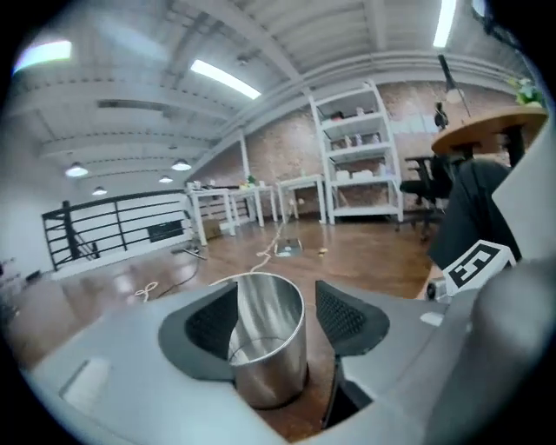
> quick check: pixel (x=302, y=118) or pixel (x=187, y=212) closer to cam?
pixel (x=187, y=212)
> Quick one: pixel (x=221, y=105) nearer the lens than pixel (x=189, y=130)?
yes
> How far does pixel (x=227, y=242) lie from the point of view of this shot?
about 1.71m
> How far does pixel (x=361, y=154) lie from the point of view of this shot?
about 1.65m
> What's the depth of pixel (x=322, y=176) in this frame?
about 2.07m
